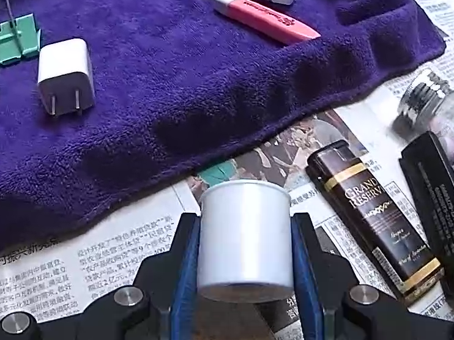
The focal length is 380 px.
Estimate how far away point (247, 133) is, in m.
0.172
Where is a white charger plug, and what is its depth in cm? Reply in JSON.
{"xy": [64, 67], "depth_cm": 16.6}
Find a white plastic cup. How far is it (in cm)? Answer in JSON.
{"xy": [244, 230], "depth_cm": 9.9}
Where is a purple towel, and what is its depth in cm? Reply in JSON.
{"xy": [193, 87], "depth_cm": 15.1}
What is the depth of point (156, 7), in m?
0.246
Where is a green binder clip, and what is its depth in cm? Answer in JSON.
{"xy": [13, 40], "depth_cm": 20.0}
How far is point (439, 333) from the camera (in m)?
0.066
